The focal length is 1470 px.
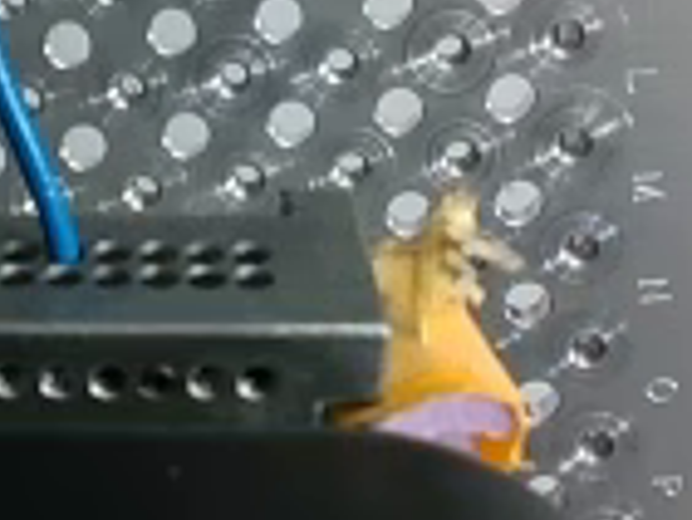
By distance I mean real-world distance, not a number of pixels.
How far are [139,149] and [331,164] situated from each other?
36 mm

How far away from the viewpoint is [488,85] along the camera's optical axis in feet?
0.903

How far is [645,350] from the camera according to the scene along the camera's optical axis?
0.292 m

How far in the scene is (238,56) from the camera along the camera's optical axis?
272mm

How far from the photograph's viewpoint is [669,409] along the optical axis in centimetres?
29.6

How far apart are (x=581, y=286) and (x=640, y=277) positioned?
1.1cm

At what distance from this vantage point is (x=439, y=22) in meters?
0.271

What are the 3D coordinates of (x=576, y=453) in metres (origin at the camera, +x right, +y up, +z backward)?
(0.044, -0.037, -0.298)

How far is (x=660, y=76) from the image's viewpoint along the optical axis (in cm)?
27.6

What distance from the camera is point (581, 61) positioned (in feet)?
0.900

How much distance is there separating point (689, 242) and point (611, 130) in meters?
0.026

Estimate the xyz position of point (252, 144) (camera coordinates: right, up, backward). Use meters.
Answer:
(-0.017, 0.022, -0.277)

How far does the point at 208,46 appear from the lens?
27.2 cm

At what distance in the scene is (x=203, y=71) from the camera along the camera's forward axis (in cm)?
27.3

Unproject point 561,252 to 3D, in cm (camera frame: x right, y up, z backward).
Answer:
(4.0, 0.2, -28.5)
